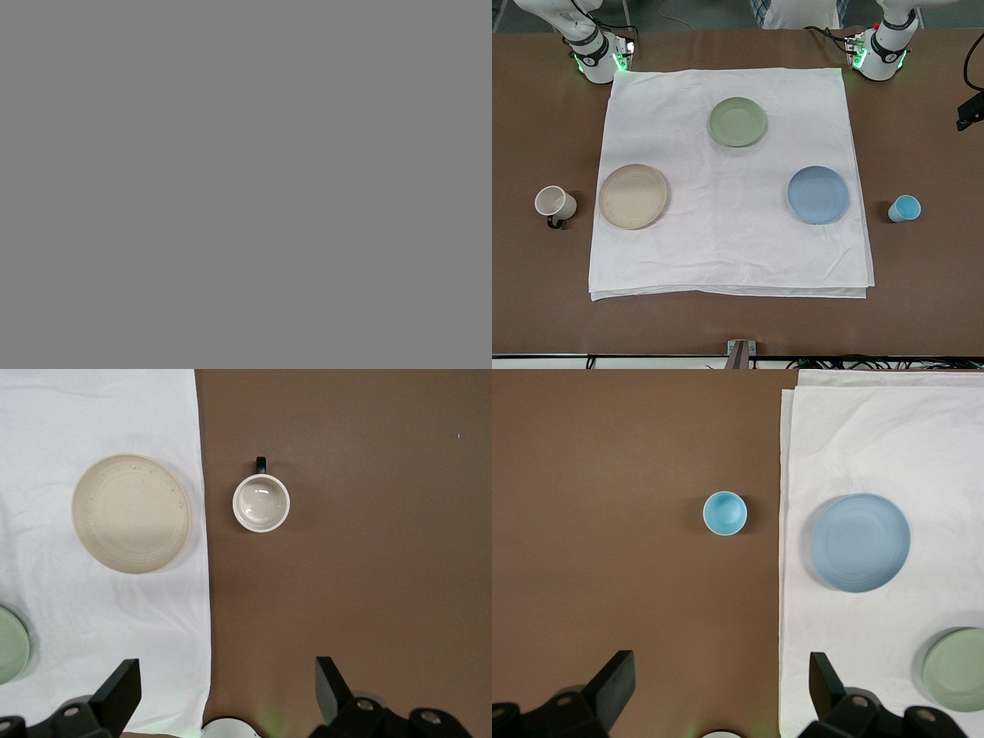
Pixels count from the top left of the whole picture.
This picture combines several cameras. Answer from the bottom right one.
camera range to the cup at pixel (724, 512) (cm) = 59
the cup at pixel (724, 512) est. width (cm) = 8
